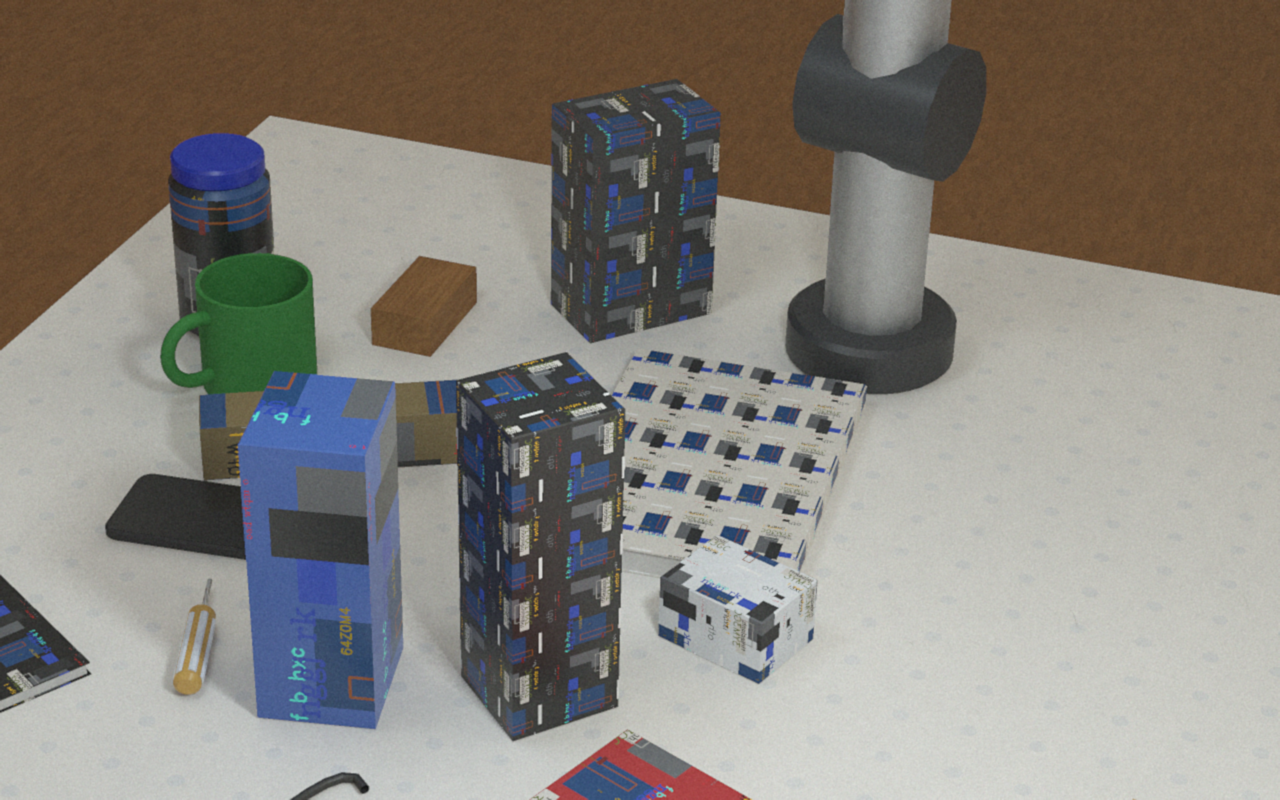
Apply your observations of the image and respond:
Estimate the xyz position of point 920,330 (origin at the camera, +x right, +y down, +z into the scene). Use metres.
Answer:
(0.195, -0.048, 1.733)

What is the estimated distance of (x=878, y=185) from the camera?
1666mm

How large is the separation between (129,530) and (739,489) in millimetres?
383

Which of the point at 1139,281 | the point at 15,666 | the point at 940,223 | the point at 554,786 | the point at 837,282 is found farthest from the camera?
the point at 940,223

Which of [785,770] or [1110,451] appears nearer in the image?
[785,770]

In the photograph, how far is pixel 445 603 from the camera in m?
1.507

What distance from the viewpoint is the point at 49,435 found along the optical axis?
65.22 inches

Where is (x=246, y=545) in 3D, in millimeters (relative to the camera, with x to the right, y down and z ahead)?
(-212, 78, 1347)

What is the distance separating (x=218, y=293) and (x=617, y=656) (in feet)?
1.538

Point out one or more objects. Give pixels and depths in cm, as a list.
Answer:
- jar [217, 206]: 170.4 cm
- box [540, 542]: 133.5 cm

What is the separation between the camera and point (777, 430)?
5.413 ft

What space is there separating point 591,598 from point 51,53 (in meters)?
2.623

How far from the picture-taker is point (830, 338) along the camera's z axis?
172.1cm

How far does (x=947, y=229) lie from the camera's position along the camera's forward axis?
10.978 feet

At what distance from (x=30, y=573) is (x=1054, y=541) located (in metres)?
0.636

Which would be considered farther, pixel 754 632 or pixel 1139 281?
pixel 1139 281

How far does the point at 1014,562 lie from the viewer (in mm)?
1558

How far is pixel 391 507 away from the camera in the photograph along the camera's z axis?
4.569ft
